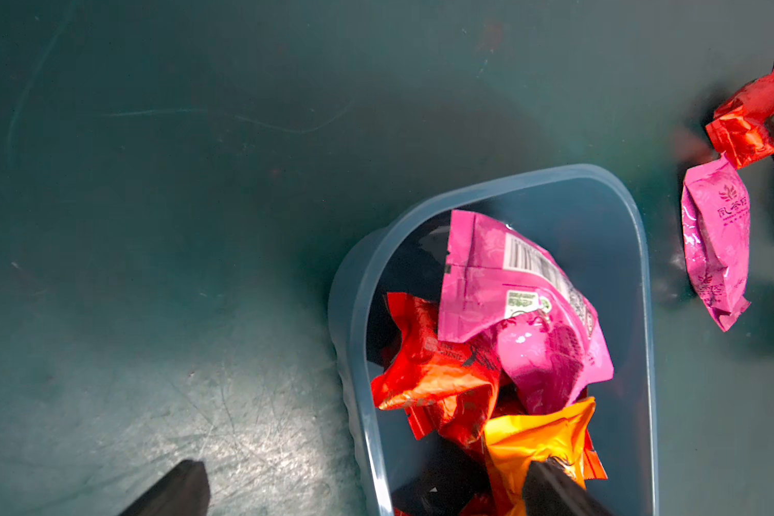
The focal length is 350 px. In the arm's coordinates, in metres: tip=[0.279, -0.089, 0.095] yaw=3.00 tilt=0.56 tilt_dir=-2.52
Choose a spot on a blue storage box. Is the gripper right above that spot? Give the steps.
Blue storage box: at (569, 206)
Spot straight below the gripper: (297, 382)
Error right in the picture: about 0.129 m
Error up in the picture: about 0.082 m
Picture right, in the arm's axes = (cos(yaw), sin(yaw)) = (cos(3.00), sin(3.00)) = (-0.990, 0.141)
Picture up, in the arm's axes = (-sin(yaw), cos(yaw)) = (-0.141, -0.990)
Move = error right * picture right + error up * picture up = 0.129 * (-0.990, 0.141) + 0.082 * (-0.141, -0.990) = (-0.139, -0.063) m
Target = tip + move = (0.279, -0.089) + (-0.139, -0.063) = (0.140, -0.152) m
Distance to move = sqrt((-0.139)^2 + (-0.063)^2) = 0.153 m
Lined up (within 0.02 m)? 0.153 >= 0.02, so no
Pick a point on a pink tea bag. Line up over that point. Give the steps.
Pink tea bag: at (713, 197)
Spot straight below the gripper: (297, 382)
Error right in the picture: about 0.328 m
Error up in the picture: about 0.100 m
Picture right, in the arm's axes = (cos(yaw), sin(yaw)) = (cos(3.00), sin(3.00)) = (-0.990, 0.141)
Picture up, in the arm's axes = (-sin(yaw), cos(yaw)) = (-0.141, -0.990)
Move = error right * picture right + error up * picture up = 0.328 * (-0.990, 0.141) + 0.100 * (-0.141, -0.990) = (-0.339, -0.053) m
Target = tip + move = (0.279, -0.089) + (-0.339, -0.053) = (-0.060, -0.142) m
Distance to move = sqrt((-0.339)^2 + (-0.053)^2) = 0.343 m
Lined up to begin with (within 0.02 m)? 0.343 >= 0.02, so no
